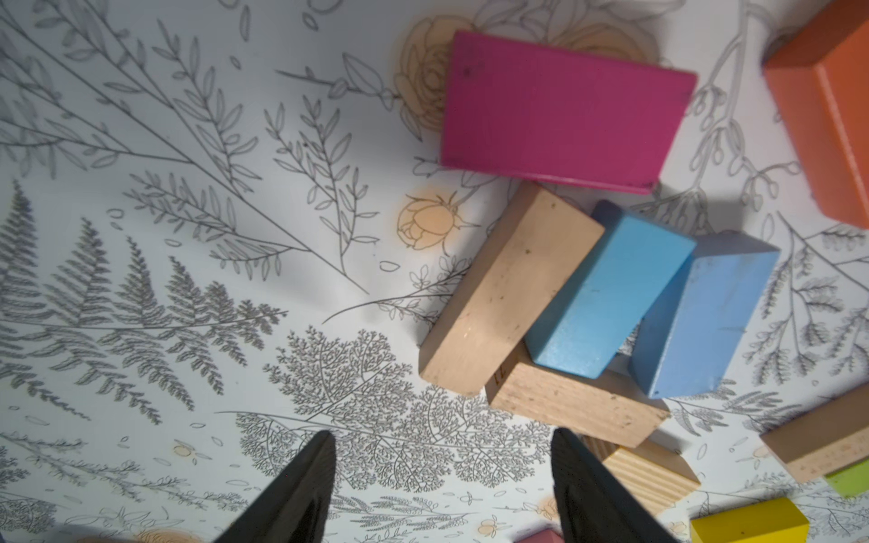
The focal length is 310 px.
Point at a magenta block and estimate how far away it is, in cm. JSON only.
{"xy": [565, 112], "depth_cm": 7.6}
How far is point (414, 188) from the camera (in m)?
0.097
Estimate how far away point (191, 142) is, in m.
0.089
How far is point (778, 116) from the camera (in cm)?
9.1
